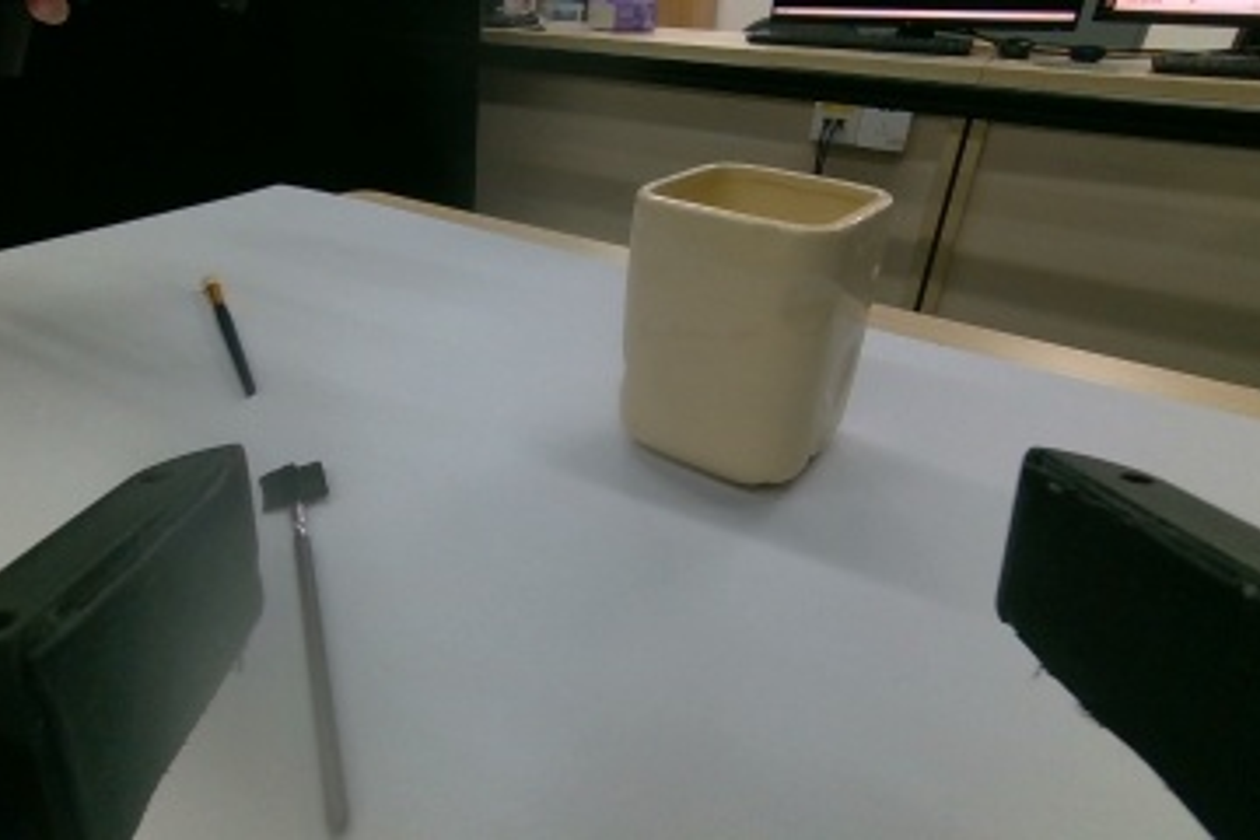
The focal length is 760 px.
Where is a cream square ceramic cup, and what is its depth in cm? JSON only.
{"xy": [757, 239], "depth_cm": 25.7}
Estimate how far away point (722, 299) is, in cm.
27.2
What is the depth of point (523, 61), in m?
1.31
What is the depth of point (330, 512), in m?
0.29
